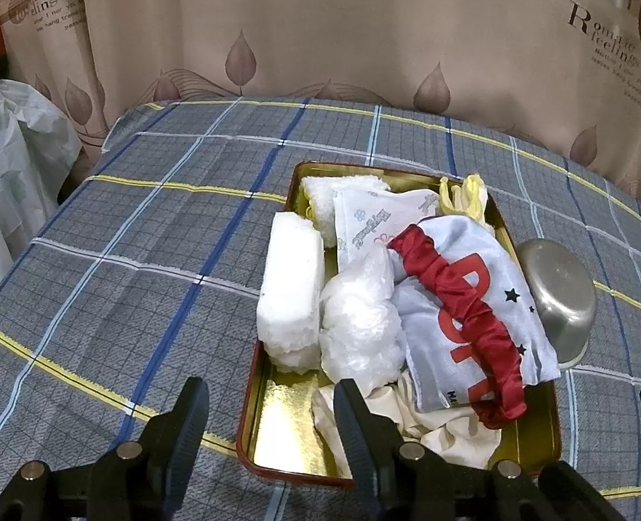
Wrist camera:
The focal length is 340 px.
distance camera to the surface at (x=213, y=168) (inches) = 13.7
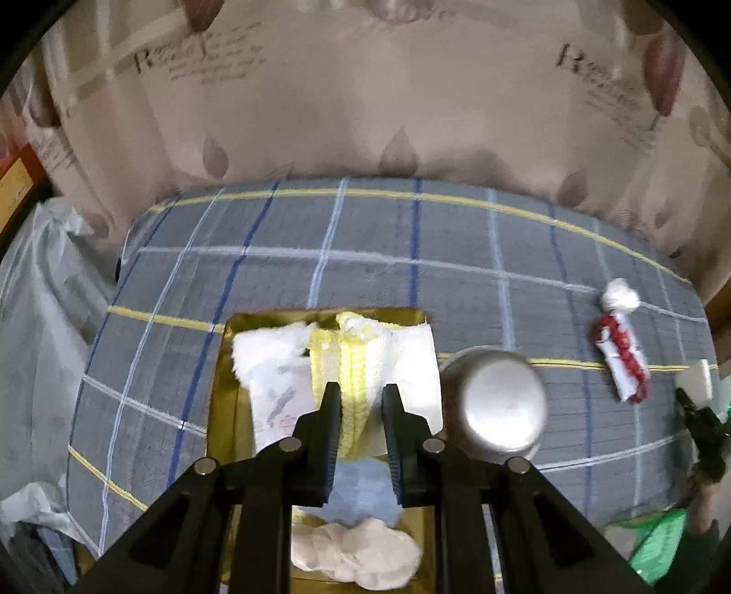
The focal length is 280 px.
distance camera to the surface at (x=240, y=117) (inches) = 11.3
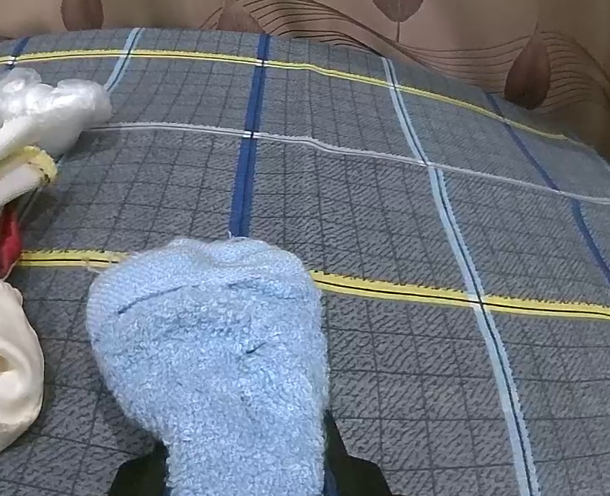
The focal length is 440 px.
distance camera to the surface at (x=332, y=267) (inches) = 7.0
